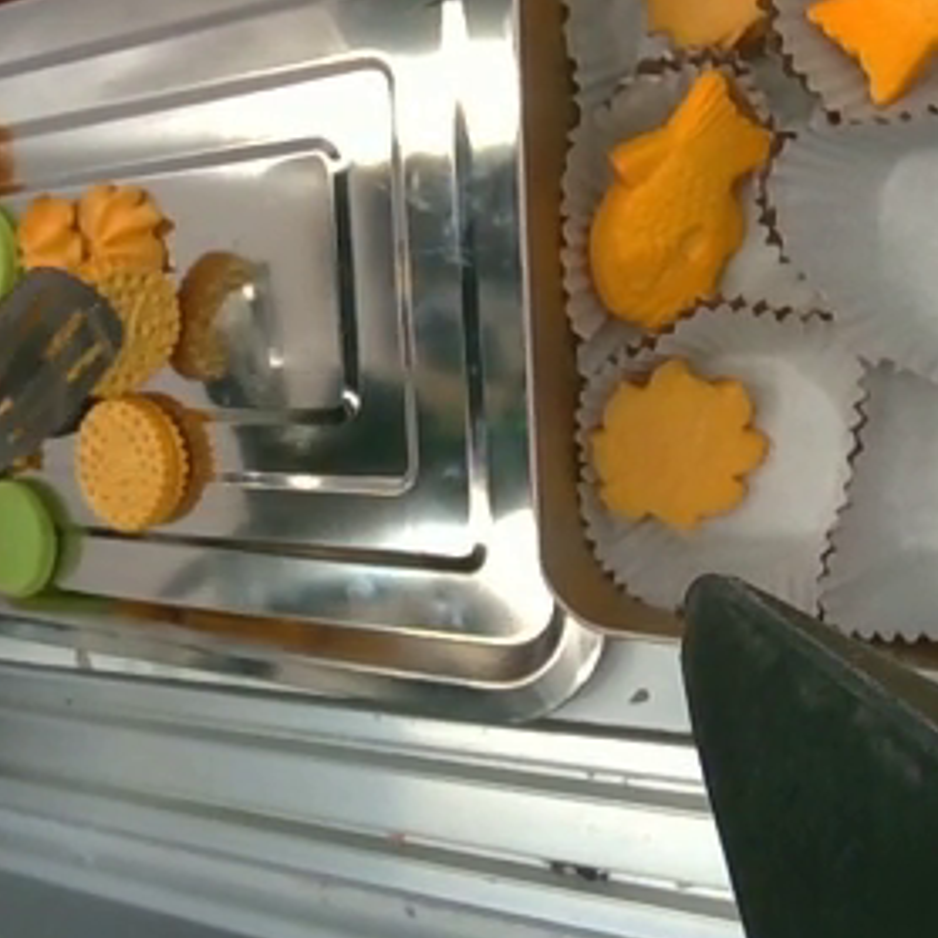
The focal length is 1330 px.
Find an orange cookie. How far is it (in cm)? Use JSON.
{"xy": [129, 453], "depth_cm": 46.3}
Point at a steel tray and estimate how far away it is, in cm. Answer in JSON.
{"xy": [271, 42], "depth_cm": 41.8}
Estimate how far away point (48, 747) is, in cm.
53.1
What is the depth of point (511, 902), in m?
0.401
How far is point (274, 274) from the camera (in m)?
0.428
